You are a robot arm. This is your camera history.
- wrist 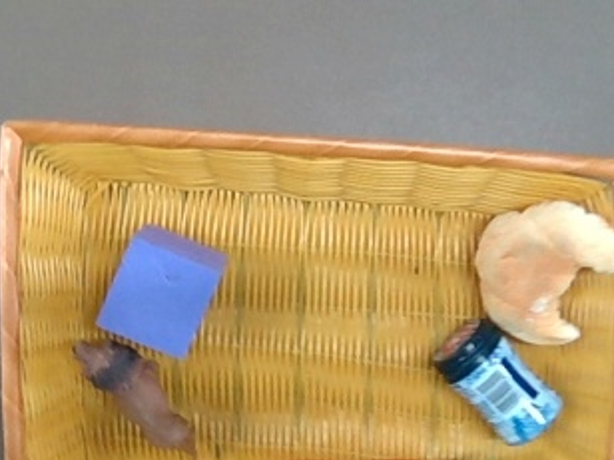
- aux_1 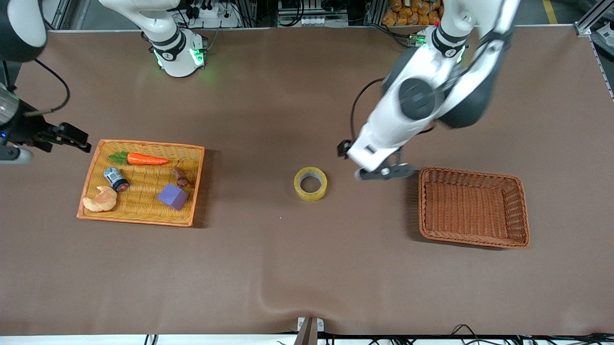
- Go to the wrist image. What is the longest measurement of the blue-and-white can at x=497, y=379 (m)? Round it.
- 0.08 metres.
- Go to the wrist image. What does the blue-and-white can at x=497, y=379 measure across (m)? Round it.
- 0.04 metres.
